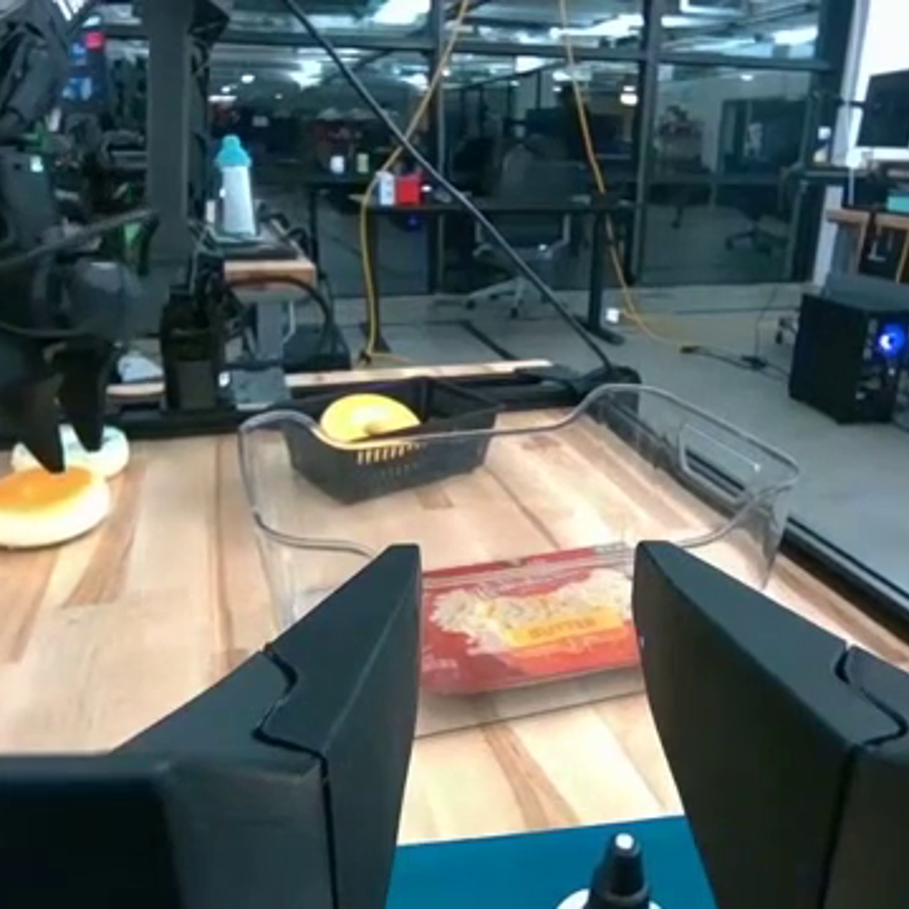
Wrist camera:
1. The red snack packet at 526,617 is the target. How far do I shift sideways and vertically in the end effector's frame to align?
Shift 17 mm right and 167 mm down.
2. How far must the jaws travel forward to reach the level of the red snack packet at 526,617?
That'd be 260 mm.
